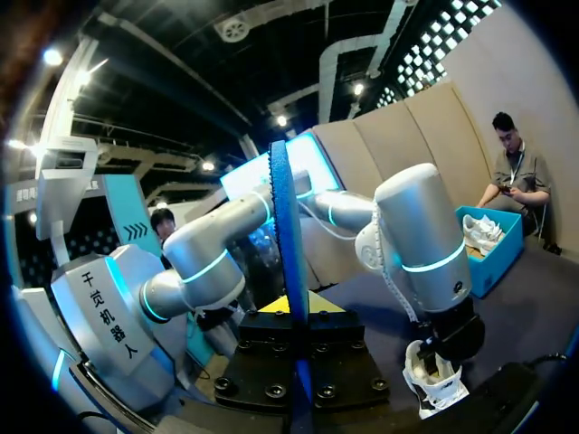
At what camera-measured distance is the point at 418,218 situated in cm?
18.0

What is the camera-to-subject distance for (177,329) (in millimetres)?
403

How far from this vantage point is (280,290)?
235.5 cm

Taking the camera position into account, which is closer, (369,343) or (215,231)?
(215,231)

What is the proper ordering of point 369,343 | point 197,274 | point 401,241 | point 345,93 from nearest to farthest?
point 401,241 → point 197,274 → point 369,343 → point 345,93

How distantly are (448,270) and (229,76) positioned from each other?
4.299 meters

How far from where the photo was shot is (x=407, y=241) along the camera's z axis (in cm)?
19.8

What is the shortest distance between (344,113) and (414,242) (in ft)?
18.148

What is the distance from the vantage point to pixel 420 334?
1.330 ft

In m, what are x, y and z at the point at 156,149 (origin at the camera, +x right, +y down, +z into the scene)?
(-3.497, -1.749, 3.333)

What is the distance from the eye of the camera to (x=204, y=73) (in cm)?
239.5

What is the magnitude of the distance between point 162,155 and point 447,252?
5.213 meters

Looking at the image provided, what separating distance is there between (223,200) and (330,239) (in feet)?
4.659

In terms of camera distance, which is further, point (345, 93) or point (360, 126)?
point (345, 93)

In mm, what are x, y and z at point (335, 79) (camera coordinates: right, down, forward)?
(843, -3715, 3861)

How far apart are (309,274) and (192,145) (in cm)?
430.4

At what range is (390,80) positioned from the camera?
3.783 m

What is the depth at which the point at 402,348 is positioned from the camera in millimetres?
401

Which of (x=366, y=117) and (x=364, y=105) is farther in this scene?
(x=364, y=105)

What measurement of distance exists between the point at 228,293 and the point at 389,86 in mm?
5851

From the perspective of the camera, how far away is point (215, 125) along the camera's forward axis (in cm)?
390.2

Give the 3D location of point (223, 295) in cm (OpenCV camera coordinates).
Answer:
(-15.9, 14.7, 34.2)

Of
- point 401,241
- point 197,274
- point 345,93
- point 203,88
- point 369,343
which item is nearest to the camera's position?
point 401,241
